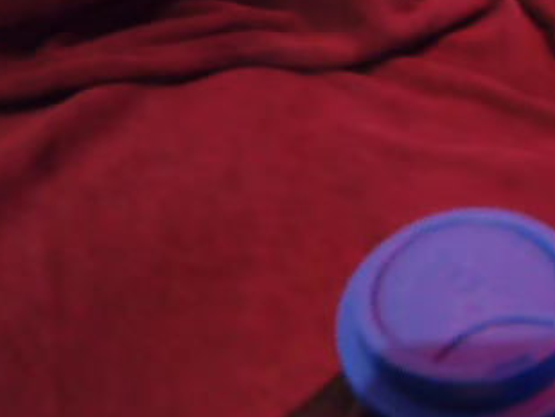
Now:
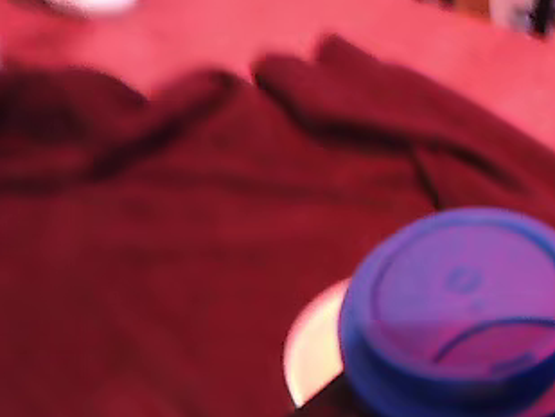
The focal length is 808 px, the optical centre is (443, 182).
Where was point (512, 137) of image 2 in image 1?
out of view
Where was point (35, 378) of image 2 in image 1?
[298, 251]
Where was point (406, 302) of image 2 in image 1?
moved
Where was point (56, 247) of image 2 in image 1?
[319, 127]
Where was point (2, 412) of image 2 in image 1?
[267, 277]
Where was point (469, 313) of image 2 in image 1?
moved
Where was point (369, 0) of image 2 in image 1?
out of view
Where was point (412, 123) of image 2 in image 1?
out of view
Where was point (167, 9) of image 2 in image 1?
out of view
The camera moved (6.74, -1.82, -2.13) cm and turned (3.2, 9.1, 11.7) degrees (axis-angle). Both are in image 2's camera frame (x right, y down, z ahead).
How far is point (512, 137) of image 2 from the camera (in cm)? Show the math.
Match in image 1: out of view, so can't triangulate
Depth ≈ 50.8 cm
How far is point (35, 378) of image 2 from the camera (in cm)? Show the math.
Match in image 1: (298, 251)
Lens distortion: small
Corrected for the turn = (298, 251) rotated by (-3.2, -9.1, -11.7) degrees = (183, 343)
Parallax in x = 183 - 35 = 148 px
Pixels from centre = 183 - 443 = -260 px
Depth = (focal length × move right - pixels from centre × move ahead) / parallax = (808 × 6.74 - (-260) × (-2.13)) / 148 = (5445.92 - 553.8) / 148 = 4892.12 / 148 = 33.1 cm
